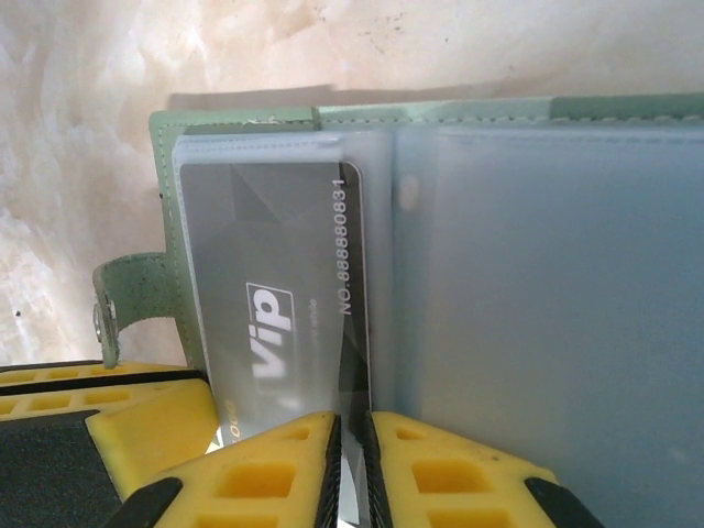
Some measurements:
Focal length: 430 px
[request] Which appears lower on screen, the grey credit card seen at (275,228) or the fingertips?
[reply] the fingertips
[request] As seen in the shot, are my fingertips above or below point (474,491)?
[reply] above
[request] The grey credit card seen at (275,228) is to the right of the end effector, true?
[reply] no
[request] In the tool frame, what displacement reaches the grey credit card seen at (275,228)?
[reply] left: 0.017 m, up: 0.040 m and forward: 0.017 m
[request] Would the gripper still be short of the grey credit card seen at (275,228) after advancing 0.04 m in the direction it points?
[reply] no
